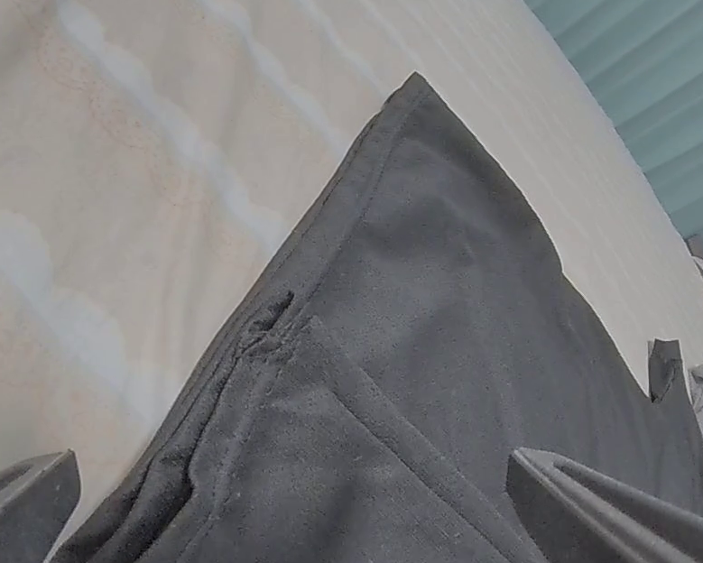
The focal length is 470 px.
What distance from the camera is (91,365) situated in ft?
0.36

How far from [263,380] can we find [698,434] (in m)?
0.61

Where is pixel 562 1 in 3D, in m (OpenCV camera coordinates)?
(0.716, -0.888, 1.318)

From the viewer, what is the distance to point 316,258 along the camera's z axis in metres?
0.18

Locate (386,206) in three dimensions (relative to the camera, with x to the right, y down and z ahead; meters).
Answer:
(0.017, -0.035, 0.220)

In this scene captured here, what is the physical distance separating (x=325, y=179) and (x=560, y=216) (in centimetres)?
30.2

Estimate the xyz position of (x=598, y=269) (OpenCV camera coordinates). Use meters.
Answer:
(0.251, -0.009, 0.453)

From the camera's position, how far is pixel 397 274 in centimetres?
20.6

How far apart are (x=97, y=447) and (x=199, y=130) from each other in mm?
116

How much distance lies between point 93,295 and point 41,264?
0.02 meters

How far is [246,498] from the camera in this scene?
0.12 metres

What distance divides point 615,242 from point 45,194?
61.1 cm

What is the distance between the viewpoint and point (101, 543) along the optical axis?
0.10 metres

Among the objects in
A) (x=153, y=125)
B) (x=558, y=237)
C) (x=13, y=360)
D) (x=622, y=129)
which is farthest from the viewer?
(x=622, y=129)

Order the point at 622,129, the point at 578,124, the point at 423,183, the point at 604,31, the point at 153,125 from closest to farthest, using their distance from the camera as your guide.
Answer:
the point at 153,125 < the point at 423,183 < the point at 578,124 < the point at 604,31 < the point at 622,129

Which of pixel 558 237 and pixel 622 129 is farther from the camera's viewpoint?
pixel 622 129

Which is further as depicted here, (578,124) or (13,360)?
(578,124)

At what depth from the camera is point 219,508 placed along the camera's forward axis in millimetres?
116

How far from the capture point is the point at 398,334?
19.2 centimetres

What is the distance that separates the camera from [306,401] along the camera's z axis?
0.15 metres

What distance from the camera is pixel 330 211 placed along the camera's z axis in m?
0.19

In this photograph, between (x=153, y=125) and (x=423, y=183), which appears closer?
(x=153, y=125)

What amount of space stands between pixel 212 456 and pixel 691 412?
0.62m
